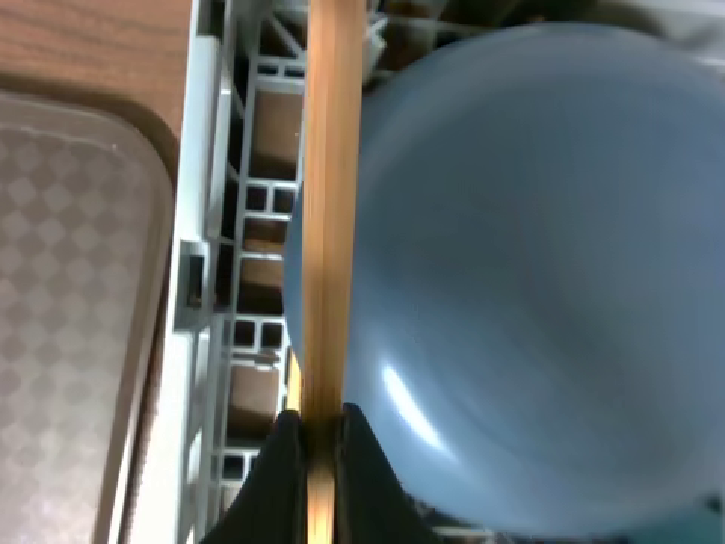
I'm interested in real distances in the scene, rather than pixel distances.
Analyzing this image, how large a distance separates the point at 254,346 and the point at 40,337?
4.30 inches

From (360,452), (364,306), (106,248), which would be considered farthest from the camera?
(106,248)

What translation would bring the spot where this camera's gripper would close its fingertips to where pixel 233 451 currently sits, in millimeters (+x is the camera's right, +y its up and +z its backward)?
(-54, -55, -144)

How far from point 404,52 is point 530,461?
7.60 inches

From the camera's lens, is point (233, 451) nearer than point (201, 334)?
No

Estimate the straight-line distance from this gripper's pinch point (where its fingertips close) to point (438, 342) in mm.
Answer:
73

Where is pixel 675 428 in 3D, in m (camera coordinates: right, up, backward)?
(0.101, -0.051, -0.170)

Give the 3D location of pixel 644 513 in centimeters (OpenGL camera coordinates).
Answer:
(9.5, -8.2, -17.6)

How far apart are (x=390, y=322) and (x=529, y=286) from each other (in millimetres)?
45

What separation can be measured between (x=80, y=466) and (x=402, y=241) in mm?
206

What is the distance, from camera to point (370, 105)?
0.576 ft

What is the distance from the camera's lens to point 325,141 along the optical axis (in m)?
0.076

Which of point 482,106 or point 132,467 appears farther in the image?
point 132,467

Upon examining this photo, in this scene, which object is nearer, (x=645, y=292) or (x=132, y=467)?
(x=645, y=292)

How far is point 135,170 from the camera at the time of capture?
236mm

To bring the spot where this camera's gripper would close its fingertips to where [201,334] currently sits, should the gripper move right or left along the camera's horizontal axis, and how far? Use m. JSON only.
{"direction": "left", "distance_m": 0.045}

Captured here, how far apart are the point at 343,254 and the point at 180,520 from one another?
5.08 inches

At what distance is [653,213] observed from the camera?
16.6 centimetres

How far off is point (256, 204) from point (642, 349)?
171 mm

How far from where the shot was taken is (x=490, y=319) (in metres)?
0.159

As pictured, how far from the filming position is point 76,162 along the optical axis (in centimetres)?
23.1

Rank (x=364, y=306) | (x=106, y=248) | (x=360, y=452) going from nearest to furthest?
(x=360, y=452), (x=364, y=306), (x=106, y=248)

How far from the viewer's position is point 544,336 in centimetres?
16.1

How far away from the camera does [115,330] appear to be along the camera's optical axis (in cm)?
23.7

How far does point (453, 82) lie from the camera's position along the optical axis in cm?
16.4

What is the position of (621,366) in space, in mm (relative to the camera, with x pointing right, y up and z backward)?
(82, -30, -165)

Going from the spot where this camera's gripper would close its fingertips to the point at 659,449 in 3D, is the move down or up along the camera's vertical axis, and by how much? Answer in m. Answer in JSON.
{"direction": "down", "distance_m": 0.023}
